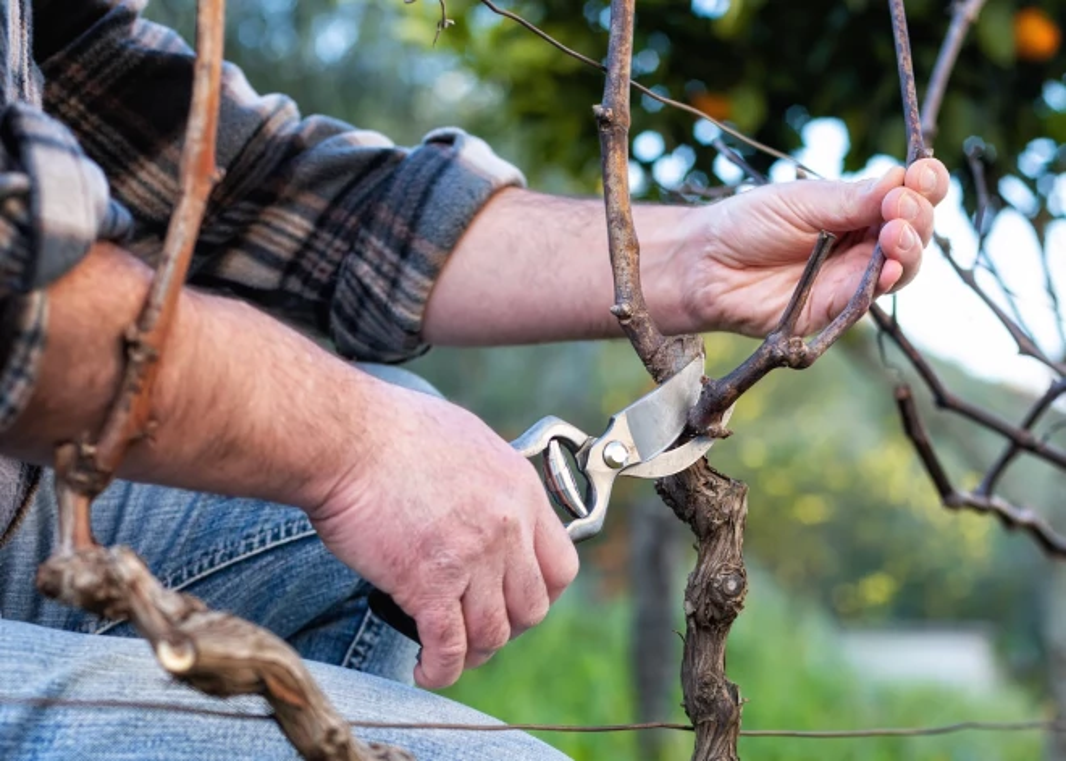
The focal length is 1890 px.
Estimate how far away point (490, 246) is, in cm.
105.0
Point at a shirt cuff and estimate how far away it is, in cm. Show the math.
Location: (412, 244)
Endpoints: (348, 356), (472, 136)
Size in the image = sqrt((472 - 348)^2 + (356 - 136)^2) = 253 px
True size: about 14.1 cm
Depth = focal length * true size / size in the image = 1890 * 14.1 / 253 = 105.3 cm
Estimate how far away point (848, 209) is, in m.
0.912
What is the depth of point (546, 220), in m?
1.051
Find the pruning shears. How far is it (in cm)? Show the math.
Location: (603, 461)
Endpoints: (377, 613), (700, 390)
Size in the image = sqrt((700 - 377)^2 + (613 - 390)^2) = 393 px
True size: about 17.7 cm
Depth = focal length * true size / size in the image = 1890 * 17.7 / 393 = 85.1 cm
